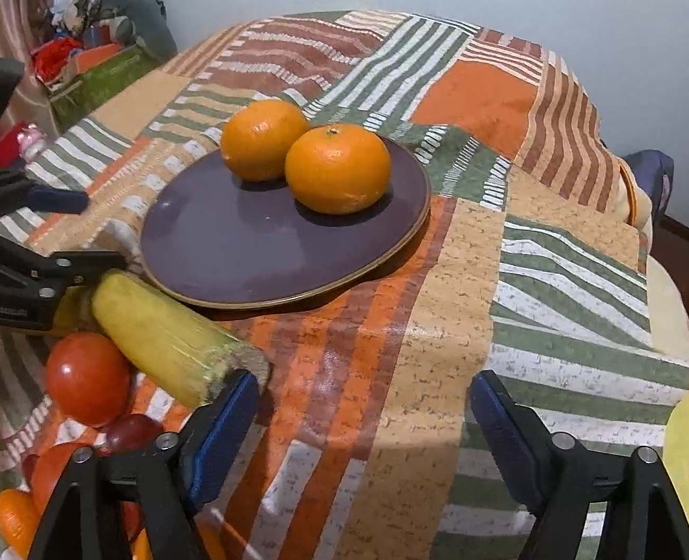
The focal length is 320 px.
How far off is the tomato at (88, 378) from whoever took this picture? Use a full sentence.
The distance between the lens and the tomato at (88, 378) is 0.103 meters.
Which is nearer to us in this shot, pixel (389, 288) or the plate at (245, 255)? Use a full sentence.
Looking at pixel (389, 288) and the plate at (245, 255), what sits nearer the lens is pixel (389, 288).
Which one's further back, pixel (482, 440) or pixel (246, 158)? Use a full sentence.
In this photo, of pixel (482, 440) and pixel (246, 158), the more distant one is pixel (246, 158).
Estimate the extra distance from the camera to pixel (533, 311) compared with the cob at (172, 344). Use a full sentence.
Behind the cob at (172, 344), at a greater camera distance, sits pixel (533, 311), by 0.029 meters.
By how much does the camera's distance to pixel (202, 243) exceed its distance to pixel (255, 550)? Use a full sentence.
In this image, pixel (202, 243) is behind pixel (255, 550) by roughly 0.105 meters.
